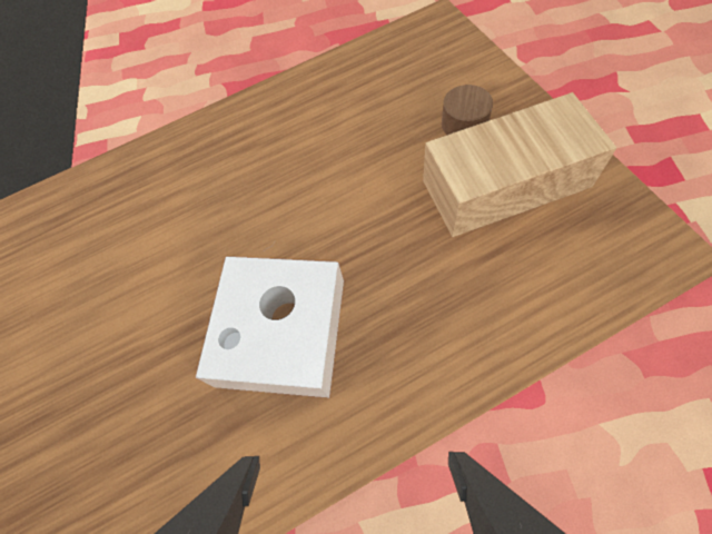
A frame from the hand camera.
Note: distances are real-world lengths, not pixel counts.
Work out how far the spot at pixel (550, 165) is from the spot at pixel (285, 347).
20 centimeters.
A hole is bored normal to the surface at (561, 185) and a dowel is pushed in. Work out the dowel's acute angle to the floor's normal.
90°.
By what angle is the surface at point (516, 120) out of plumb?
90°.
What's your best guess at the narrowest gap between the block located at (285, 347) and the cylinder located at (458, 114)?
15 centimeters.
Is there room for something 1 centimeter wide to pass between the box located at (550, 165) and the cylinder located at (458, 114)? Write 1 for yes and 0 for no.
1
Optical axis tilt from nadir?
26°.
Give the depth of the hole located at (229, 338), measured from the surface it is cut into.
1 centimeter.
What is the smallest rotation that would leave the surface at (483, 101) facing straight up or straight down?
0°.
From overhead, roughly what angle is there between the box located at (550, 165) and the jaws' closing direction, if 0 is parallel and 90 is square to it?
18°.
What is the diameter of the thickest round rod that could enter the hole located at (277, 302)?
2 centimeters.
